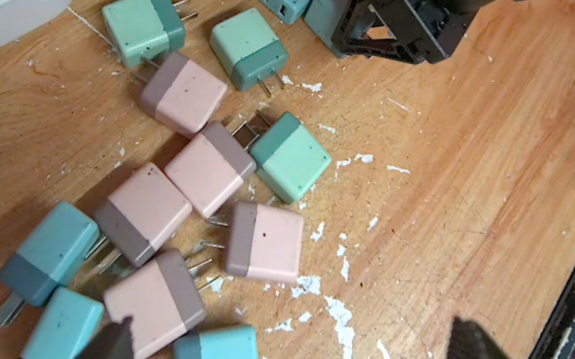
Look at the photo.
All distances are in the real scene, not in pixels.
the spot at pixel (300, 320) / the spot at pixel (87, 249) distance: 13.7 centimeters
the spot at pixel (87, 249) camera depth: 26.7 centimeters
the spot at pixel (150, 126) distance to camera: 31.7 centimeters
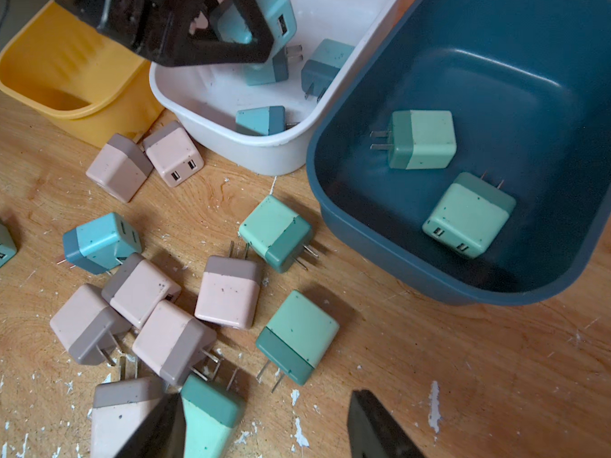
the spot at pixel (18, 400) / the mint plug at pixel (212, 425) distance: 17.3 centimeters
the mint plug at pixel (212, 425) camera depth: 18.1 centimeters
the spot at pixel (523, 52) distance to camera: 30.0 centimeters
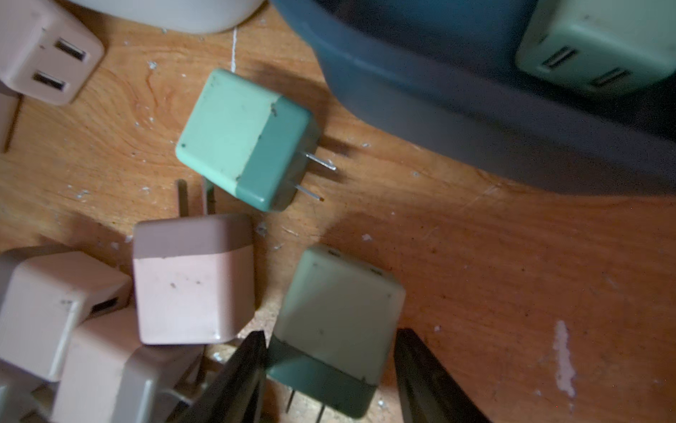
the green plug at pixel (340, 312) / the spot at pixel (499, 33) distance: 12.8 centimeters
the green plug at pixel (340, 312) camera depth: 8.2 centimeters
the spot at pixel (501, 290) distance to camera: 10.6 centimeters
